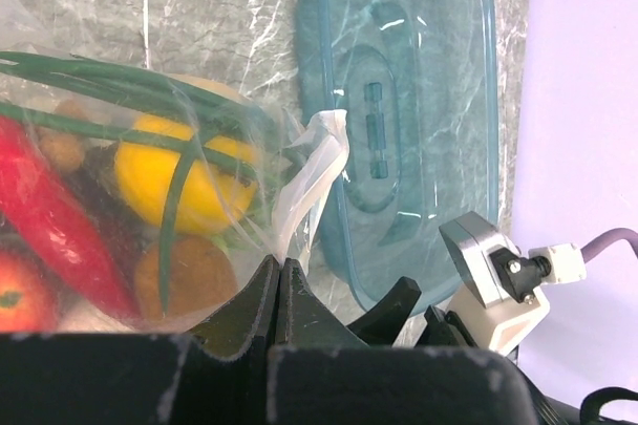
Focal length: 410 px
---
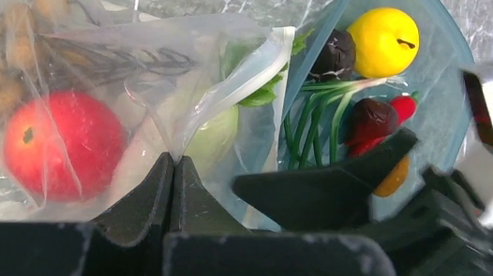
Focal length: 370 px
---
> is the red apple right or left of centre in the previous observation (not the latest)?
left
